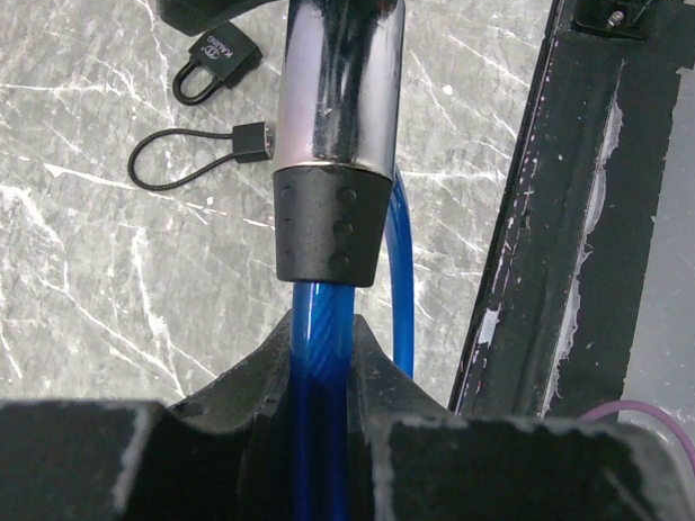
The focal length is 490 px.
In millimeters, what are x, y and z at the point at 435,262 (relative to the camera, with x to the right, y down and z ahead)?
(76, 2, 421)

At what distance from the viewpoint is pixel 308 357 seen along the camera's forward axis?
0.309 feet

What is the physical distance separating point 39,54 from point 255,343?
1.265 ft

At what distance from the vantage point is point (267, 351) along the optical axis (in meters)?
0.107

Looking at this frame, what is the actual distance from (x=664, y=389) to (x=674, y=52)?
302 mm

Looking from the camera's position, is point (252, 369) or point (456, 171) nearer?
point (252, 369)

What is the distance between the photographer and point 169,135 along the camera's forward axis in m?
0.472

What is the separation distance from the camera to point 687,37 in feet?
1.446

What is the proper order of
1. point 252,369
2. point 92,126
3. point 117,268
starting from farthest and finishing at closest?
1. point 92,126
2. point 117,268
3. point 252,369

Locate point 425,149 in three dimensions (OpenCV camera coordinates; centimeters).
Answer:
(7.1, -10.2, 44.5)

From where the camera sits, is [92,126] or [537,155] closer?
[537,155]

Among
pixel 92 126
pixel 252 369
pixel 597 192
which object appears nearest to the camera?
pixel 252 369

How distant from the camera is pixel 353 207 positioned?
3.50 inches

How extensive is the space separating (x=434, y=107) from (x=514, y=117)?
0.073 meters

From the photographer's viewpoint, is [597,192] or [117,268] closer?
[597,192]

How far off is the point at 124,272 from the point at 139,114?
0.524 feet

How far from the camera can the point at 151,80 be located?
487mm

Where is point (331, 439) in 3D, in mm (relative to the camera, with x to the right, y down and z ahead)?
(-3, 34, 93)

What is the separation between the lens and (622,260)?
0.402m

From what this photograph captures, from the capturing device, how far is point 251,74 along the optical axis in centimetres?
47.8

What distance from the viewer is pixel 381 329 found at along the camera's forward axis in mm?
412

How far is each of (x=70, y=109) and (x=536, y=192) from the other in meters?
0.459

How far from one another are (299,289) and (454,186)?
14.28 inches
